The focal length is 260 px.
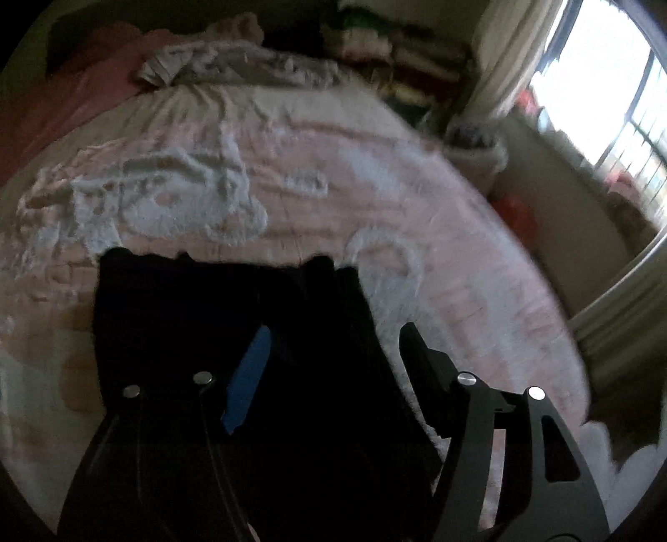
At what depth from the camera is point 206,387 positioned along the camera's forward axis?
0.070 meters

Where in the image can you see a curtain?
(508, 54)

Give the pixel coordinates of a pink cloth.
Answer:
(91, 84)

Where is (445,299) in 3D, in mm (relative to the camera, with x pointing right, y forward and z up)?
(128, 271, -37)

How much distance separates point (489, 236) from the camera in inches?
15.30

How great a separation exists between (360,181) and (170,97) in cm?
56.1

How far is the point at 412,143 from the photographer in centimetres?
54.7

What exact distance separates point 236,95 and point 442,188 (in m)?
0.534

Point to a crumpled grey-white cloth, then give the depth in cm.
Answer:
[234, 67], 55.7 cm

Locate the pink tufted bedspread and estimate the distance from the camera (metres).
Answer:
(333,166), 0.383 metres

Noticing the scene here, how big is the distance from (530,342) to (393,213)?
271 millimetres

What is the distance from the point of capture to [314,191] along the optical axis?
32.9 centimetres

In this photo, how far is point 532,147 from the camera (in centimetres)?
105.6

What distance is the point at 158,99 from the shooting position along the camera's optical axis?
0.445 metres

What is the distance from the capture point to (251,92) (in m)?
0.540

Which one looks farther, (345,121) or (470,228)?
(345,121)

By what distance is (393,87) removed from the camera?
117.7 centimetres

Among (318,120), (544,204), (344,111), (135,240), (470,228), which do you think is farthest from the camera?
(544,204)

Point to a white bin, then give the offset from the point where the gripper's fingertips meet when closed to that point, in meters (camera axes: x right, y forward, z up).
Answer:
(475, 154), offset (0.752, 0.981, 0.626)

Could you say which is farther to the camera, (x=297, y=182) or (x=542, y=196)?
(x=542, y=196)

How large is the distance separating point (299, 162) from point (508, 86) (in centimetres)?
154.3

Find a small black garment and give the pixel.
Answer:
(234, 300)

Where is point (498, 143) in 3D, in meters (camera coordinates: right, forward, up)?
(0.942, 1.117, 0.700)
